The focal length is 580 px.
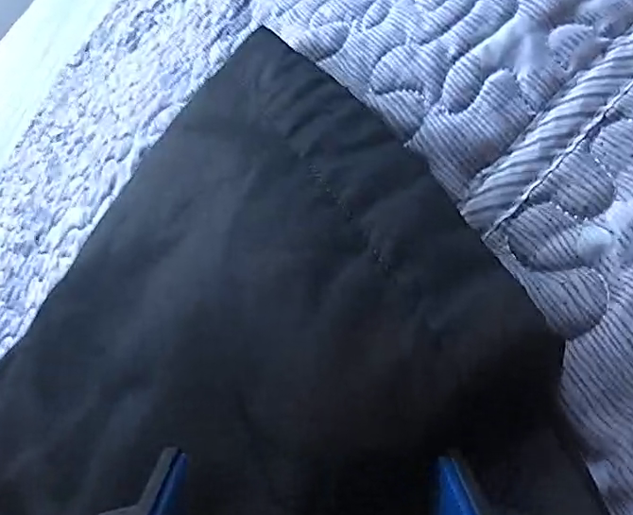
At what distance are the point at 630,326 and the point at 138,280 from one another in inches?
6.67

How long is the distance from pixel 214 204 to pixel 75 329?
0.086m

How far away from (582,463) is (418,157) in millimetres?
95

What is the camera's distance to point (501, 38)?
16.6 centimetres

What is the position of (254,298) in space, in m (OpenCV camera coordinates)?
(-0.018, 0.011, 0.166)

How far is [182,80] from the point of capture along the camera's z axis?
32.2 centimetres

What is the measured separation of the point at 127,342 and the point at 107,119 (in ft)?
0.887

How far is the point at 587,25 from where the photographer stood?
14.8cm

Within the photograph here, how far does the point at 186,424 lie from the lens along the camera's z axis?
16.4 cm

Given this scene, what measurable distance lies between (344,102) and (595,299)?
0.341ft

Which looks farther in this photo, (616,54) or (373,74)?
(373,74)

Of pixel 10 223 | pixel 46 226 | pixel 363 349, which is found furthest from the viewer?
pixel 10 223

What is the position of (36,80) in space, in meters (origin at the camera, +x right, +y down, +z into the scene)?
(-0.440, -0.289, 0.825)

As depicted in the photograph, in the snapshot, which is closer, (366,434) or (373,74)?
(366,434)

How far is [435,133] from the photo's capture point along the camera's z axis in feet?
0.557

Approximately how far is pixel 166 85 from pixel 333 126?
0.194 metres

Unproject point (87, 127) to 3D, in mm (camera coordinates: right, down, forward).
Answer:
(-192, -113, 460)

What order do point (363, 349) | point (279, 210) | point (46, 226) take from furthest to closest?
point (46, 226) → point (279, 210) → point (363, 349)

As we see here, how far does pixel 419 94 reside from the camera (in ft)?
0.589

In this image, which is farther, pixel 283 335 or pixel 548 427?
pixel 283 335

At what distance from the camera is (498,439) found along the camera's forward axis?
11.6 cm

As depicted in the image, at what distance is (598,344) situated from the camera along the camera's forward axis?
11.4 centimetres

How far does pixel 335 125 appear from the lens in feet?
0.598
